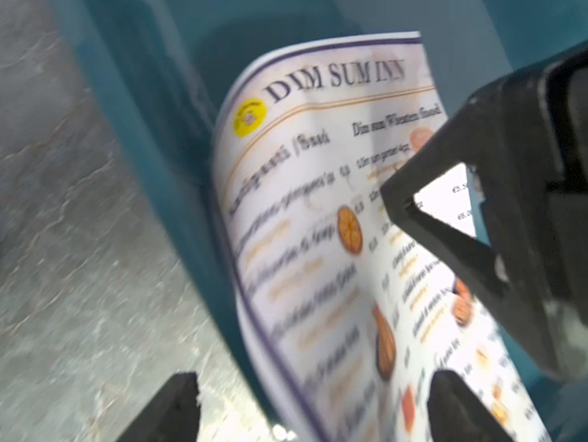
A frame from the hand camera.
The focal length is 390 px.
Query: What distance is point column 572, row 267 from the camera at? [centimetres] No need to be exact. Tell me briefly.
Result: Along the camera's viewing axis, point column 572, row 267 is 7 cm out.
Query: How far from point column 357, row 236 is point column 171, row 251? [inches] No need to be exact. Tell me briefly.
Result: As the crow flies, point column 171, row 251 to point column 357, row 236 is 3 in.
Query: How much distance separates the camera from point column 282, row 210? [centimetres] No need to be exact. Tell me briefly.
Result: Point column 282, row 210 is at a depth of 11 cm.
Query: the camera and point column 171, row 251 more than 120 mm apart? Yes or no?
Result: Yes.
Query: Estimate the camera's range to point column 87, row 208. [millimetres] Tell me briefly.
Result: The range from the camera to point column 87, row 208 is 167 mm.
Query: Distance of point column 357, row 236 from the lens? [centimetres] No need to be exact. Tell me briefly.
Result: From where the picture was taken, point column 357, row 236 is about 13 cm away.
